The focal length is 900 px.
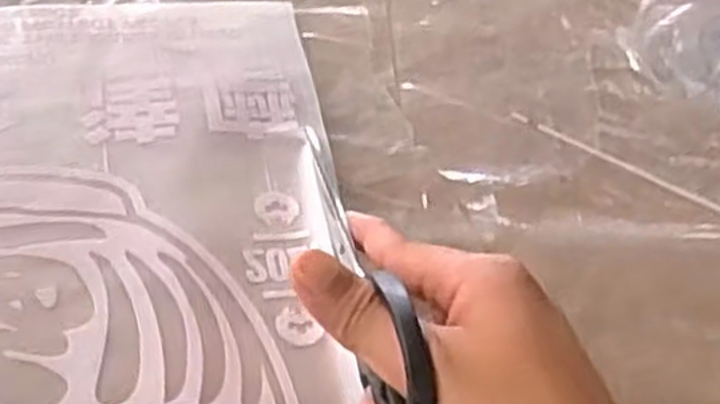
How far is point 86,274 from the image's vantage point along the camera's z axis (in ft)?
1.16

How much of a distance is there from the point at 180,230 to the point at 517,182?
15.7cm

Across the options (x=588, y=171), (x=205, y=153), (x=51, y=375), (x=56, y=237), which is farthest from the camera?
(x=588, y=171)

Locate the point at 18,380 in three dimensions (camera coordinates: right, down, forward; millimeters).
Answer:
(-126, 66, 322)

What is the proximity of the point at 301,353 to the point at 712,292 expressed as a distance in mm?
186

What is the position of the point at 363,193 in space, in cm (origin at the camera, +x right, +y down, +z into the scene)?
(0.1, -0.4, 41.0)

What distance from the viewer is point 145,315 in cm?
35.0

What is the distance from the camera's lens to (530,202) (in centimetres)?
42.7

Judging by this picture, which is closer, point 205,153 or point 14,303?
point 14,303

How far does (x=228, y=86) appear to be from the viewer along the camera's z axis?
1.411ft

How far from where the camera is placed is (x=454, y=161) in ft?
1.42

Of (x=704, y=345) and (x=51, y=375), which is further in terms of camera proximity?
(x=704, y=345)

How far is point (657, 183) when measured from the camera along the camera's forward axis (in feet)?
1.49

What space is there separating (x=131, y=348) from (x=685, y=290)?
24.0 cm

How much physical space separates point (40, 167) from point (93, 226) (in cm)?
3.9

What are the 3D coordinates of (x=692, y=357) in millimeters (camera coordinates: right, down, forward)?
(134, 64, 389)

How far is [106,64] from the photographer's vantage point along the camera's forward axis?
16.72 inches

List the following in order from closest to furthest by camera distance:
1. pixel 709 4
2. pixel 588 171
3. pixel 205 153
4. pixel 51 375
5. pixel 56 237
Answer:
pixel 51 375 → pixel 56 237 → pixel 205 153 → pixel 588 171 → pixel 709 4

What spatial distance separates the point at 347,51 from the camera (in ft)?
1.54

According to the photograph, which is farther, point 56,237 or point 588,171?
point 588,171

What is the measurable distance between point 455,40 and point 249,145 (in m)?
0.14

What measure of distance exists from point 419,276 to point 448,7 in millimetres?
236

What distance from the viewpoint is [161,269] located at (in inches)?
14.31
